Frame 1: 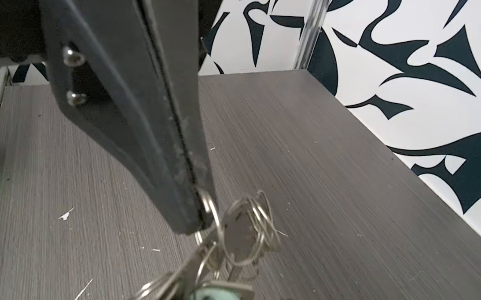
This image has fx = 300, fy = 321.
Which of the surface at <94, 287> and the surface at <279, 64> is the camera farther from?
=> Comparing the surface at <279, 64> and the surface at <94, 287>, the more distant object is the surface at <279, 64>.
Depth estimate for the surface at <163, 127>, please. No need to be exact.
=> The estimated depth of the surface at <163, 127> from the camera is 9 cm.
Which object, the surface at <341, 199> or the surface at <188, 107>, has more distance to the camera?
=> In terms of distance to the camera, between the surface at <341, 199> and the surface at <188, 107> the larger belongs to the surface at <341, 199>.
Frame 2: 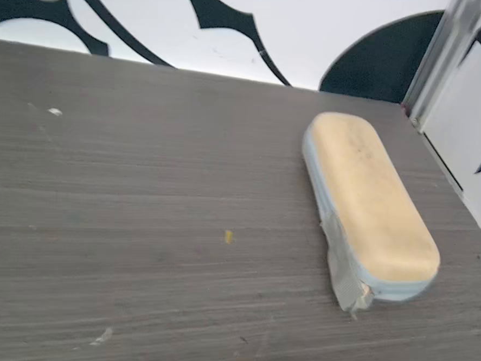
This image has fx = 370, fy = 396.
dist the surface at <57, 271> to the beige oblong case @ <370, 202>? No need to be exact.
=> Going straight from the surface at <57, 271> to the beige oblong case @ <370, 202> covers 21 cm.
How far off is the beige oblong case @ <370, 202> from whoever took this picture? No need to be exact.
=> The beige oblong case @ <370, 202> sits 26 cm from the camera.
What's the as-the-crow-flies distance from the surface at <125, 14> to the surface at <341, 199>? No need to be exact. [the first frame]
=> A straight line from the surface at <125, 14> to the surface at <341, 199> would be 48 cm long.
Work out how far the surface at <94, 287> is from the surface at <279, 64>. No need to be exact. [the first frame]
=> The 3D distance between the surface at <94, 287> and the surface at <279, 64> comes to 73 cm.
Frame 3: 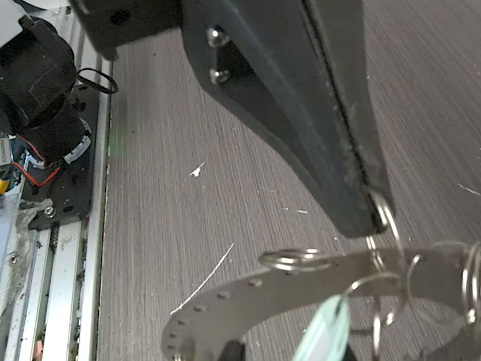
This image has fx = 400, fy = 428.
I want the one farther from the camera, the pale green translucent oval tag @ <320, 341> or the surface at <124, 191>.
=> Depth comparison of the pale green translucent oval tag @ <320, 341> and the surface at <124, 191>: the farther is the surface at <124, 191>.
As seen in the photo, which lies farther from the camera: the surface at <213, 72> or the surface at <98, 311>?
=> Between the surface at <213, 72> and the surface at <98, 311>, the object deeper in the scene is the surface at <98, 311>.
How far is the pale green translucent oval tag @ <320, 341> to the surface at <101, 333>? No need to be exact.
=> The distance of the pale green translucent oval tag @ <320, 341> from the surface at <101, 333> is about 33 cm.
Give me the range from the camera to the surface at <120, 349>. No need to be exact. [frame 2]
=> The surface at <120, 349> lies at roughly 21 cm from the camera.
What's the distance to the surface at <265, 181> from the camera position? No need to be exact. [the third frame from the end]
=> Relative to the camera, the surface at <265, 181> sits at a depth of 50 cm.
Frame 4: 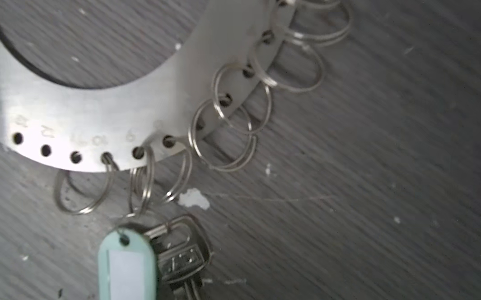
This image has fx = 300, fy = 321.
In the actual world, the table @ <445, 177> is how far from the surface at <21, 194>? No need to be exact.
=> A string stretched from the table @ <445, 177> to the surface at <21, 194> would measure 15 cm.
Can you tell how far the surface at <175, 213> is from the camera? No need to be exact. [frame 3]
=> The surface at <175, 213> lies at roughly 43 cm from the camera.
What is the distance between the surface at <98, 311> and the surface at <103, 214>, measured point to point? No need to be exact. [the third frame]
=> The straight-line distance between the surface at <98, 311> and the surface at <103, 214> is 10 cm.
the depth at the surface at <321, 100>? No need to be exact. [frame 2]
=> The surface at <321, 100> appears at a camera distance of 46 cm.
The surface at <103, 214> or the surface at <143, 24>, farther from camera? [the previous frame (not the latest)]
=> Ranking the surface at <103, 214> and the surface at <143, 24> by depth, the farther comes out as the surface at <103, 214>.
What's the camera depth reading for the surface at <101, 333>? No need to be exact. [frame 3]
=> Along the camera's viewing axis, the surface at <101, 333> is 38 cm out.
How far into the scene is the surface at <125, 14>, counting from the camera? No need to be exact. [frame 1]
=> The surface at <125, 14> lies at roughly 8 cm from the camera.
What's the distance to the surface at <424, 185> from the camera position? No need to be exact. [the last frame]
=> The range from the camera to the surface at <424, 185> is 11 cm.
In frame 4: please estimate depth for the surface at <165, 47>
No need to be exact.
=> Seen from the camera, the surface at <165, 47> lies at a depth of 10 cm.
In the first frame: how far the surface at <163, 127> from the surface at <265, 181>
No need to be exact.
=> The surface at <265, 181> lies at a distance from the surface at <163, 127> of about 42 cm.
